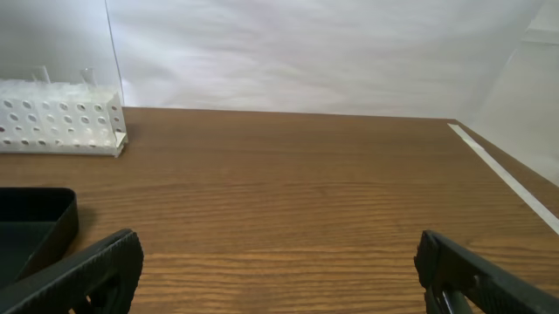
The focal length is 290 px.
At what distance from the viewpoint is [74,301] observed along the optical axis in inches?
2.74

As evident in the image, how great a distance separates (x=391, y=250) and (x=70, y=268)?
33.1 cm

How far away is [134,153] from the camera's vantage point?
0.45 m

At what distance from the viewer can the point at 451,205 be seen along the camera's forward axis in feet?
1.38

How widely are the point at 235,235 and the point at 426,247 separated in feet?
0.87

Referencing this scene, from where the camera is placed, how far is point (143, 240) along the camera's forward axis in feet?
1.01

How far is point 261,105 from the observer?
62.3 centimetres

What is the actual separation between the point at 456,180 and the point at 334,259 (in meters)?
0.30

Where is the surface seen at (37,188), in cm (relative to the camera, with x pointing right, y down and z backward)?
(-25.2, 3.0, -29.6)

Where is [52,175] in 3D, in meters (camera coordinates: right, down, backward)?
(-0.305, 0.022, -0.384)

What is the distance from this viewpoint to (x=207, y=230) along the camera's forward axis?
0.33 metres

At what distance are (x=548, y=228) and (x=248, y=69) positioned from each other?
549 millimetres

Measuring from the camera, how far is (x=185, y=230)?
32.7 centimetres

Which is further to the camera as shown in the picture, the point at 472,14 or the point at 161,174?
the point at 472,14

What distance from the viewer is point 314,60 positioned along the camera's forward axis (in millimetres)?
585

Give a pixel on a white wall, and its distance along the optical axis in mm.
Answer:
(306, 52), 573 mm

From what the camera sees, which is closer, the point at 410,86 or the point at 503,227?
the point at 503,227

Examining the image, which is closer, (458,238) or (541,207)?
(458,238)
